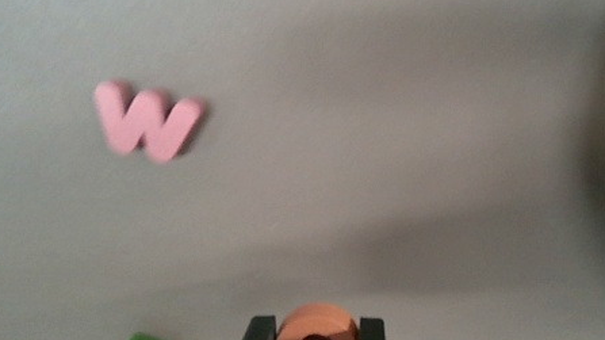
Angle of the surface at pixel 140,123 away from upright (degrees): 88
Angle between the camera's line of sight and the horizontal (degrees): 70
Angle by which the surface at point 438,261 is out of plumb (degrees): 90
